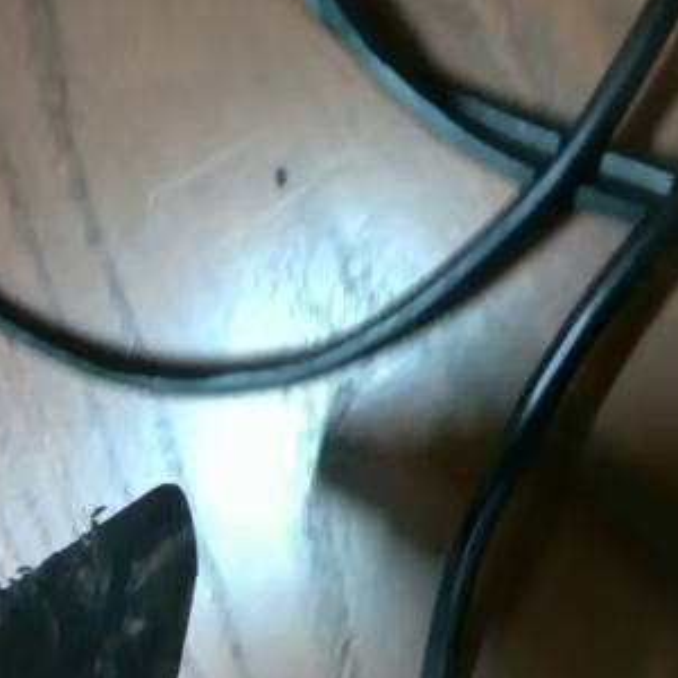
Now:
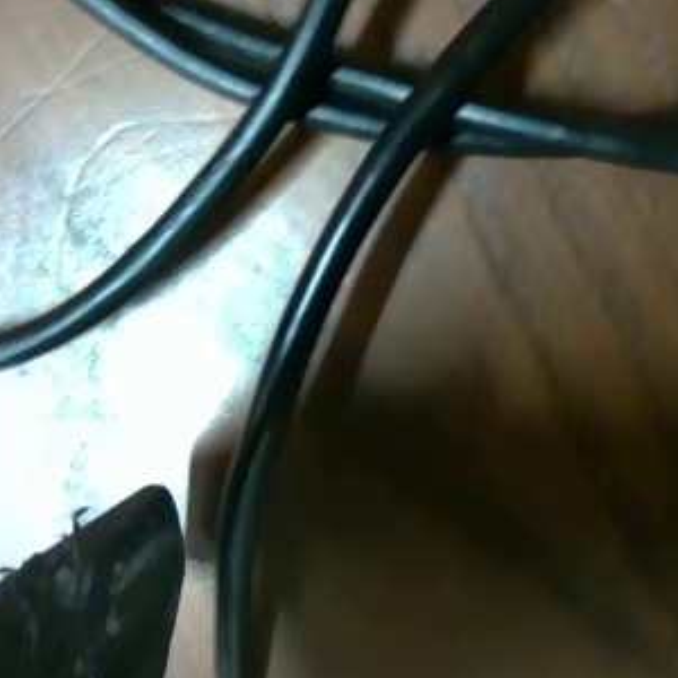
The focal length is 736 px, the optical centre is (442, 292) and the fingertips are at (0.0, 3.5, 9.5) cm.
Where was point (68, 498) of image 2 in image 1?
[305, 512]
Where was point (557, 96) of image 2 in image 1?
out of view
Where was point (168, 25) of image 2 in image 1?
[458, 114]
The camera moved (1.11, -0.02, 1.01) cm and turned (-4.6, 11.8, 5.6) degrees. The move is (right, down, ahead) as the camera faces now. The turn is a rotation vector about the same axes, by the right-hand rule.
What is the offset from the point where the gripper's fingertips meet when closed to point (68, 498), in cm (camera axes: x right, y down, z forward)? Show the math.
In image 1: (305, 512)
Lens distortion: small
Without the rotation = (305, 512) rotated by (4.6, -11.8, -5.6) degrees = (165, 480)
Disparity in x = 165 - 68 = 97 px
Pixels from centre = 165 - 442 = -277 px
Depth = (focal length * move right - pixels from centre * move ahead) / disparity = (736 * 1.11 - (-277) * 1.01) / 97 = (816.96 - (-279.77)) / 97 = 1096.73 / 97 = 11.3 cm
Right of the camera = (x - centre x) * depth / focal length = (68 - 442) * 11.3 / 736 = -5.7 cm
Down from the camera = (y - centre y) * depth / focal length = (498 - 292) * 11.3 / 736 = 3.2 cm
Offset = (right, down, depth) - fingertips = (-5.7, 3.2, 11.3) - (0.0, 3.5, 9.5) = (-5.7, -0.3, 1.8) cm
Between the fingers? no
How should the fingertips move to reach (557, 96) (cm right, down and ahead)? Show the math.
In image 1: out of view, so can't triangulate
Estimated depth ≈ 8.8 cm
Right of the camera = (x - centre x) * depth / focal length = (557 - 442) * 8.8 / 736 = 1.4 cm
Down from the camera = (y - centre y) * depth / focal length = (96 - 292) * 8.8 / 736 = -2.3 cm
Offset = (right, down, depth) - fingertips = (1.4, -2.3, 8.8) - (0.0, 3.5, 9.5) = (1.4, -5.8, -0.7) cm
Between the fingers? no
